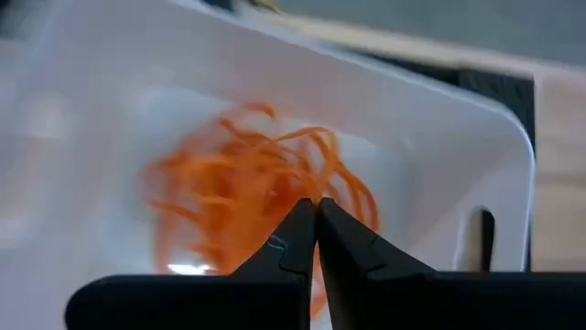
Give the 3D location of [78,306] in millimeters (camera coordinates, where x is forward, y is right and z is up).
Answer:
(34, -25, -17)

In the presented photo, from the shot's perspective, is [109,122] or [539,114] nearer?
[109,122]

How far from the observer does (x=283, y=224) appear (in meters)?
0.082

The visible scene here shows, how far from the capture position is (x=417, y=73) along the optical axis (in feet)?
0.641

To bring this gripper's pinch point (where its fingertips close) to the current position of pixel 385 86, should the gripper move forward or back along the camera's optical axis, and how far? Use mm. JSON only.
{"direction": "forward", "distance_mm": 19}

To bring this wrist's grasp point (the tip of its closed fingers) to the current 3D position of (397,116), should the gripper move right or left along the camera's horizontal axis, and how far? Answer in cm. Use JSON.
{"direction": "right", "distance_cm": 4.5}

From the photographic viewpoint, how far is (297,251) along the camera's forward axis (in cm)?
6.7

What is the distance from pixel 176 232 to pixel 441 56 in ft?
0.710

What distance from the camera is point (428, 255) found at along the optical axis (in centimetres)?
16.6

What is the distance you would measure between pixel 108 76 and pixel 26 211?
0.085 meters

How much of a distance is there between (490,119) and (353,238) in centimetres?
10.0

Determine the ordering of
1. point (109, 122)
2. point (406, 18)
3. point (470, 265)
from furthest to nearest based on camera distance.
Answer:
1. point (406, 18)
2. point (109, 122)
3. point (470, 265)

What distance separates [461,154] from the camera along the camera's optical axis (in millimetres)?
153

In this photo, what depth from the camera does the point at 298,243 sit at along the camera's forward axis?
0.232 feet

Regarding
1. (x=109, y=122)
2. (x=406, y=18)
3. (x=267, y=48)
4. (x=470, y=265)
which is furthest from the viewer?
(x=406, y=18)

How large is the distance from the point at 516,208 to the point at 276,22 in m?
0.170

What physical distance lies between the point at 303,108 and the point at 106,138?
0.372 ft

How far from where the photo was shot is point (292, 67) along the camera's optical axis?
13.1 centimetres

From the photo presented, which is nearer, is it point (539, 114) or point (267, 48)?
point (267, 48)

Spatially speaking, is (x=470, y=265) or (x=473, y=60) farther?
(x=473, y=60)

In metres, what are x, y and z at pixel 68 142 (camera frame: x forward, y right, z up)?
(0.165, -0.124, 0.012)

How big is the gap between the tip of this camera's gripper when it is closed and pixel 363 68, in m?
0.060

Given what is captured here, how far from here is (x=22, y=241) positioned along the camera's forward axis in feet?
0.512

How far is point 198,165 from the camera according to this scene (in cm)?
16.7

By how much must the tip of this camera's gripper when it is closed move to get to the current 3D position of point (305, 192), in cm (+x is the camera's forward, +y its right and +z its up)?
(5.7, -0.3, 0.3)

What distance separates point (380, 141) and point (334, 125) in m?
0.033

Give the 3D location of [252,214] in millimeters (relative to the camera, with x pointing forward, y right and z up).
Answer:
(159, -21, -27)
